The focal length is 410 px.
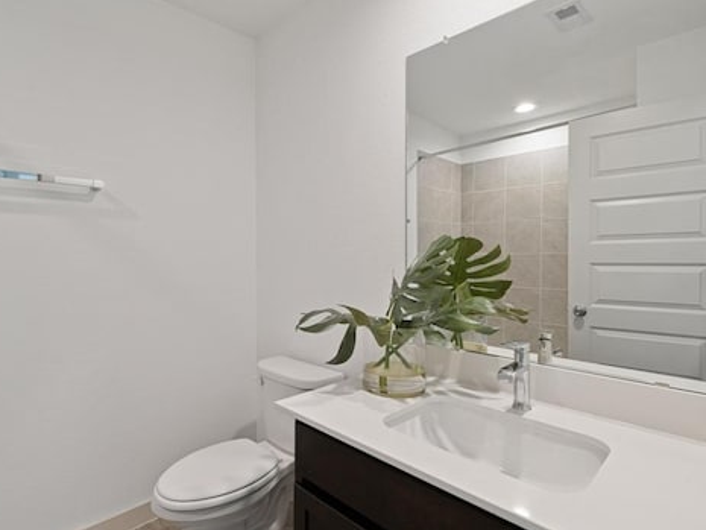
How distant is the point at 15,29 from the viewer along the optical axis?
1.40 m

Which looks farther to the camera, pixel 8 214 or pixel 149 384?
pixel 149 384

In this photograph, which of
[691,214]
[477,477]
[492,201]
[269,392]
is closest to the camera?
[477,477]

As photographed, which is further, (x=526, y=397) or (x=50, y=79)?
(x=50, y=79)

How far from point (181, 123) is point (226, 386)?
52.1 inches

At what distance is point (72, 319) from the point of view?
1.56 metres

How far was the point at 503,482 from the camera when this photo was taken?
80 centimetres

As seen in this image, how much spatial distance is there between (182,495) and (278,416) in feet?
1.58

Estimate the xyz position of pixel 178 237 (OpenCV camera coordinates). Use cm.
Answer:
(-83, -13, 188)

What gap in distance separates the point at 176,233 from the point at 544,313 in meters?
1.55

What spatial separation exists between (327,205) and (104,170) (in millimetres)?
955

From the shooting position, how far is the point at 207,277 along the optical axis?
199 cm

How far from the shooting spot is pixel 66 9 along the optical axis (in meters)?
1.51

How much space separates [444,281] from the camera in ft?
4.19

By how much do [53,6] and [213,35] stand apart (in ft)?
2.27

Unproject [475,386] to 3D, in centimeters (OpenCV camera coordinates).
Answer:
(38, 38, 134)

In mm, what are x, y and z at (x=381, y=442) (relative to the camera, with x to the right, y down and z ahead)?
(62, 407, 955)

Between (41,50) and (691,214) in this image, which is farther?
(41,50)

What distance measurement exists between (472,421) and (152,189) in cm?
159

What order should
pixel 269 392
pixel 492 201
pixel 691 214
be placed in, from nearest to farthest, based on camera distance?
1. pixel 691 214
2. pixel 492 201
3. pixel 269 392

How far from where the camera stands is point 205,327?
78.0 inches

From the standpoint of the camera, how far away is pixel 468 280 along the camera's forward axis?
131cm

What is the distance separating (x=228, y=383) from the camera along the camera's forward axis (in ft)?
6.81
